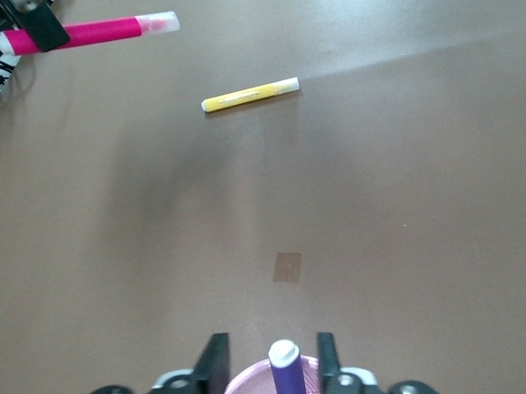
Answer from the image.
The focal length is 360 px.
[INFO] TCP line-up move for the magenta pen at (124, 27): 172 mm left; 246 mm up.
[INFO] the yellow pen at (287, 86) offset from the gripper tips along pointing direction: 328 mm.
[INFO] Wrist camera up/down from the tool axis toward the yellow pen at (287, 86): Up.
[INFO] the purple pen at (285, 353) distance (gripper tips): 7 mm.
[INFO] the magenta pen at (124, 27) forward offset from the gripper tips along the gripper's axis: 231 mm.
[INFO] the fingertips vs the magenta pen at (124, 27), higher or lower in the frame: Lower.
